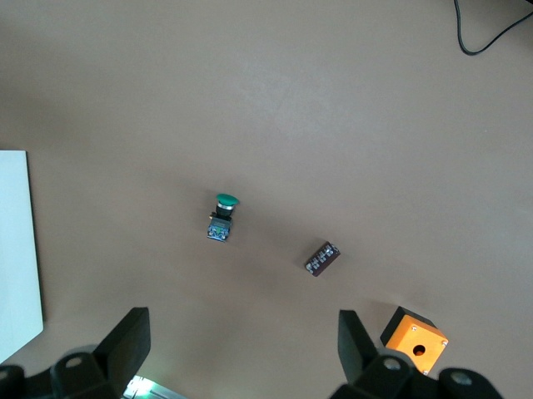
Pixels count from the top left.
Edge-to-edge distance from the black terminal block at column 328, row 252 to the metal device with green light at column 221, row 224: 5.8 inches
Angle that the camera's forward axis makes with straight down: 10 deg
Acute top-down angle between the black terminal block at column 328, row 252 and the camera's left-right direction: 47 deg
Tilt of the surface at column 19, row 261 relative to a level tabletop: 88 deg
